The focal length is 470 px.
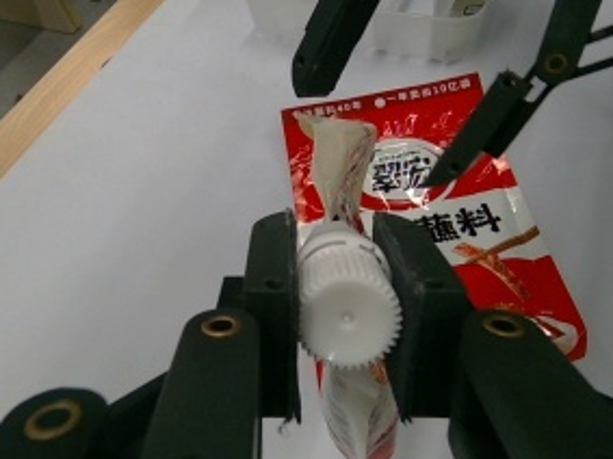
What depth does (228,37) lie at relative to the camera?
472 millimetres

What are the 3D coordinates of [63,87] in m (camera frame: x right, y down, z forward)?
(-0.262, -0.153, 0.492)

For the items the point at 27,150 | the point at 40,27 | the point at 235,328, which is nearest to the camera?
the point at 235,328

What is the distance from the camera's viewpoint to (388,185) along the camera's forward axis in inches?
13.59

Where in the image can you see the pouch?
[345,161]

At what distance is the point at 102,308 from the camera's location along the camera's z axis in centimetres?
32.6

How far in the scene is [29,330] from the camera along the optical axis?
322 millimetres

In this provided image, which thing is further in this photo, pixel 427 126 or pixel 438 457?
pixel 427 126

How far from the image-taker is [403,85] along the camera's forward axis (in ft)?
1.334

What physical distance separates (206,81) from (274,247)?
1.262 ft

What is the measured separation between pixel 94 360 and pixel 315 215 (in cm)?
18.0

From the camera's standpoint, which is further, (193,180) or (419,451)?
(193,180)

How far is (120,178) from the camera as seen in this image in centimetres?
38.7

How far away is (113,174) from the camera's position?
391 mm

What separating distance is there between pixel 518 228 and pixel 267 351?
0.275m

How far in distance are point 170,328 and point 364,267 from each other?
25.3 cm

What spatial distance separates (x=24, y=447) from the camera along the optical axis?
2.06 inches

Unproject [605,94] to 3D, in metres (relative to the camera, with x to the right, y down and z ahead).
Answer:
(0.233, -0.106, 0.376)
